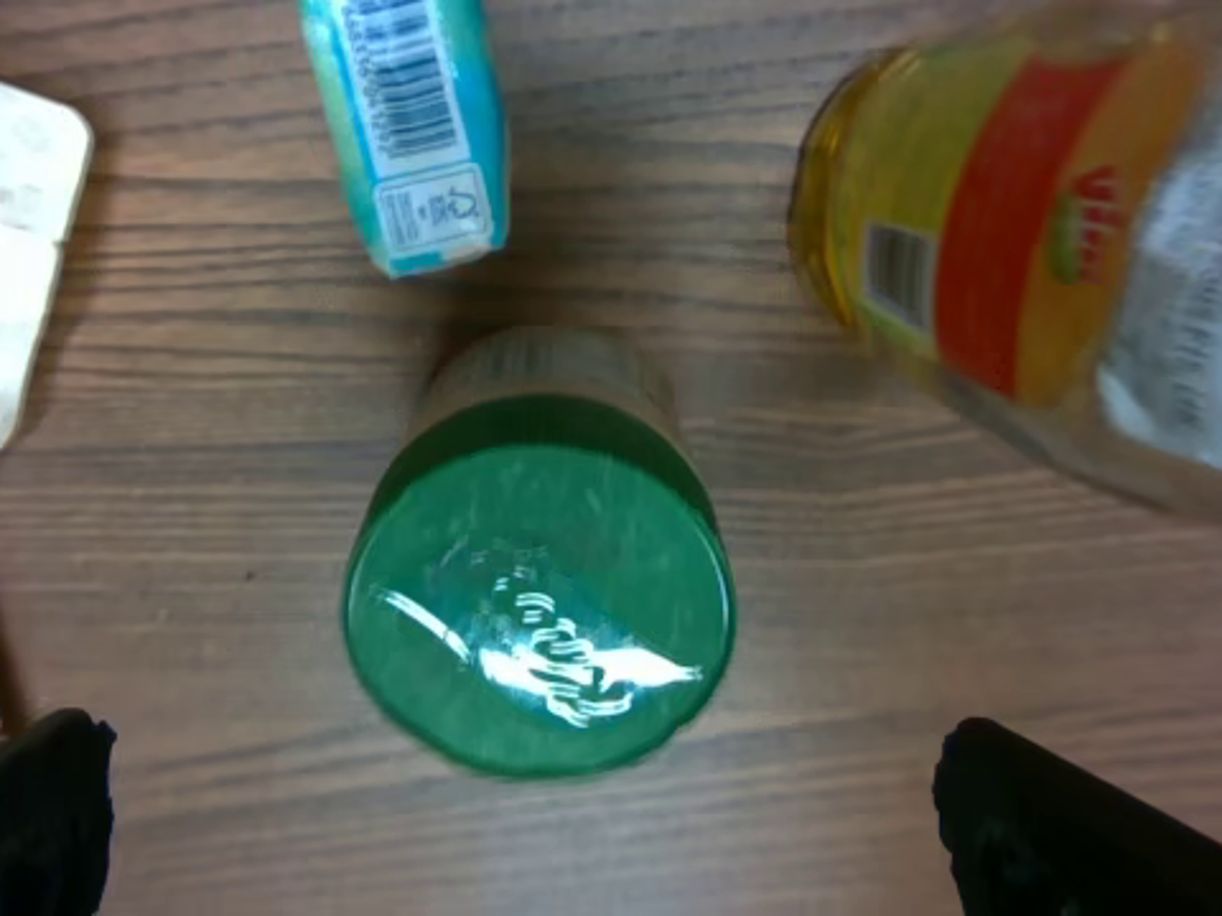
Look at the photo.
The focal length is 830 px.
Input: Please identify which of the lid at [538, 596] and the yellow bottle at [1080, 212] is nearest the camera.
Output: the yellow bottle
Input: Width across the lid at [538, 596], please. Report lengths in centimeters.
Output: 6.1 cm
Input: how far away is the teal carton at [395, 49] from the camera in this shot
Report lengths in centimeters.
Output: 13.5 cm
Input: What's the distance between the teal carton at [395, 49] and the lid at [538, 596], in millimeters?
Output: 92 mm
